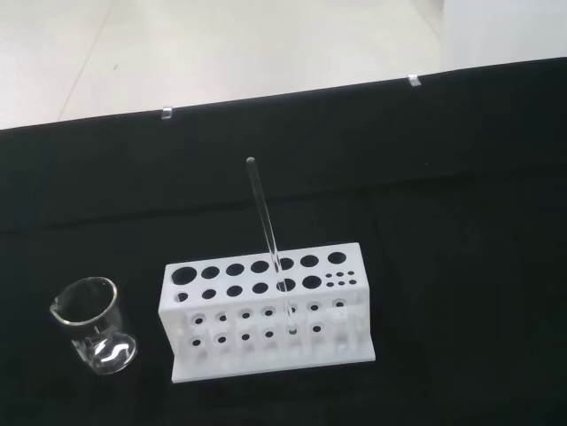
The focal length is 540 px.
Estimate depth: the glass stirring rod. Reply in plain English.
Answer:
The glass stirring rod is at a depth of 19.9 inches.
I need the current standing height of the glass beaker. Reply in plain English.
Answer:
The glass beaker stands 3.8 inches high.
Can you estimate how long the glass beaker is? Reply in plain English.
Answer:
Physically, the glass beaker is about 4.4 inches in length.
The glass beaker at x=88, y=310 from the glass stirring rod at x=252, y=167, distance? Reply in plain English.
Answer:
The straight-line distance between the glass beaker at x=88, y=310 and the glass stirring rod at x=252, y=167 is 10.8 inches.
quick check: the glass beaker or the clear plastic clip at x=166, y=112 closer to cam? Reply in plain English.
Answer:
Comparing the glass beaker with the clear plastic clip at x=166, y=112, the nearer to the camera is the glass beaker.
